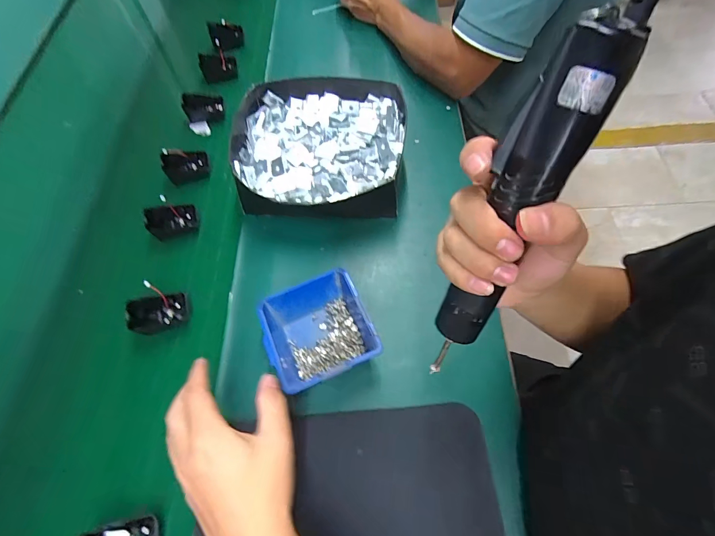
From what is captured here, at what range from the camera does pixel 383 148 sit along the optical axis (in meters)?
0.512

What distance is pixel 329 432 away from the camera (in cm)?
40.4

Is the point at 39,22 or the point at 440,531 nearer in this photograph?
the point at 440,531

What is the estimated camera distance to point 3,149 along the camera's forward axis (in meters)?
1.317

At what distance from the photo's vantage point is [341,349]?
43.7cm

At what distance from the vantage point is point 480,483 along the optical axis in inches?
14.69

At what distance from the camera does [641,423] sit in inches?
9.04

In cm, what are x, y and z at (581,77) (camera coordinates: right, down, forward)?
(10.3, -8.8, 16.8)

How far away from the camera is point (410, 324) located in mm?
458

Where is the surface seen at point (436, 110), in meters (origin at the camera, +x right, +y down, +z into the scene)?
(0.135, -0.269, 0.624)

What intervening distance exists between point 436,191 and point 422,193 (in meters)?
0.022

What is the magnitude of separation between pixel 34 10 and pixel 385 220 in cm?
140.9

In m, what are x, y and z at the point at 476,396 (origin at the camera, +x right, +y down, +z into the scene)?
(0.134, 0.144, 0.412)

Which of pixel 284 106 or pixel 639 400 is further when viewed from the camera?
pixel 284 106

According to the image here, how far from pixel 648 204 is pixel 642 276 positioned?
4.693ft

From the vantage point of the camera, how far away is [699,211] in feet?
4.413

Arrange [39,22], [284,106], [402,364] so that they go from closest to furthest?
[402,364], [284,106], [39,22]

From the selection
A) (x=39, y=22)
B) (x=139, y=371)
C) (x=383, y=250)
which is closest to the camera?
(x=383, y=250)

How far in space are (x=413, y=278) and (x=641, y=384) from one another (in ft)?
0.913

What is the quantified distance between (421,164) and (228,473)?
479 mm

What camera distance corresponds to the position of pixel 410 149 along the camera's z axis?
0.592m

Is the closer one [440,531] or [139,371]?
[440,531]

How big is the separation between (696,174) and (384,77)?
1518 mm
